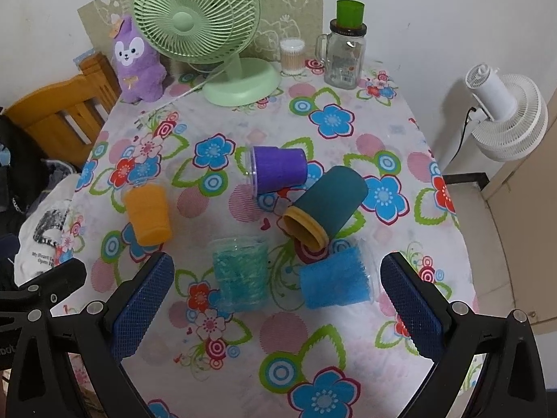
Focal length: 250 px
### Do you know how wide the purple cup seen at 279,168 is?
About 8cm.

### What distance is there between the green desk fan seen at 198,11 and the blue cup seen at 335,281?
About 39cm.

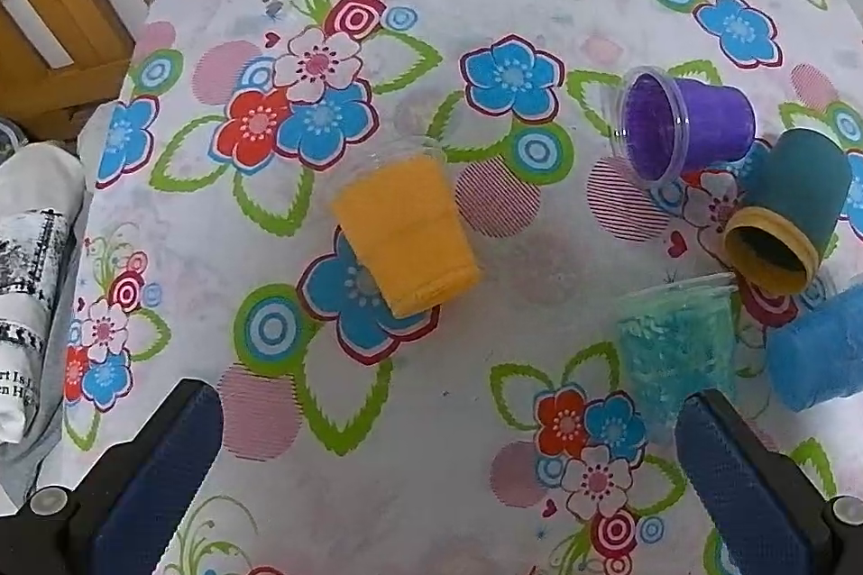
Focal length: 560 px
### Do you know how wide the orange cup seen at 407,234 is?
About 6cm.

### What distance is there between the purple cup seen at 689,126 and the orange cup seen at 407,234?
About 17cm.

